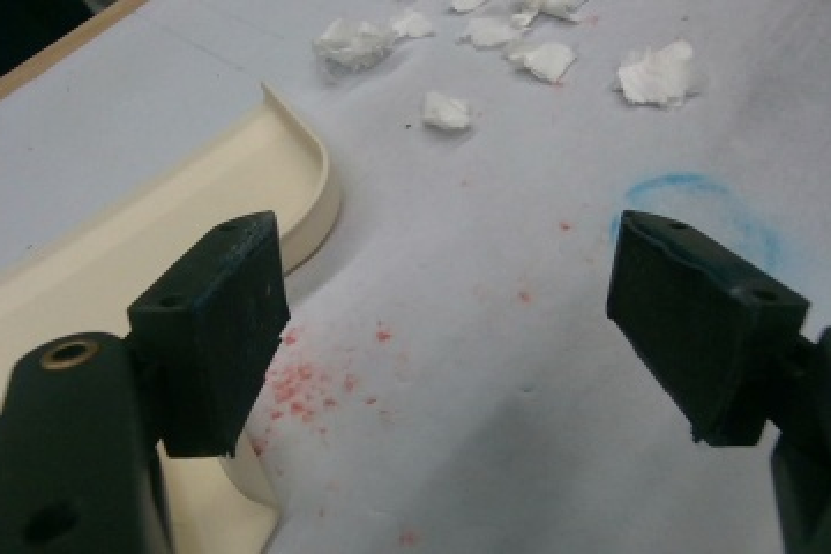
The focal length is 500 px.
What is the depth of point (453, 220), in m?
0.178
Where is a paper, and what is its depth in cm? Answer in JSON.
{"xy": [654, 75], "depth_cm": 19.2}
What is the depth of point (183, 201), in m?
0.220
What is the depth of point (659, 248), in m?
0.095
